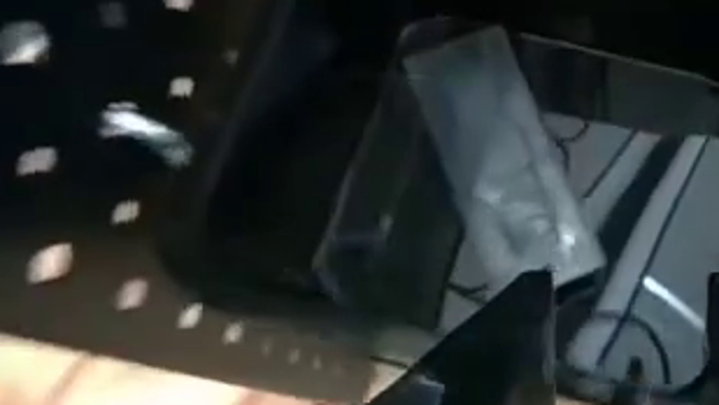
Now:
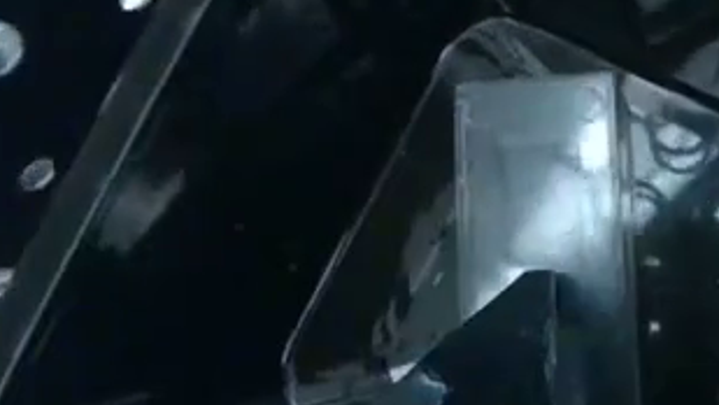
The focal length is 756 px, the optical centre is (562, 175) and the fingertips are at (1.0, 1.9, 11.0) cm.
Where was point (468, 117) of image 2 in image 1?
[418, 74]
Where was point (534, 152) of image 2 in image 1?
[467, 85]
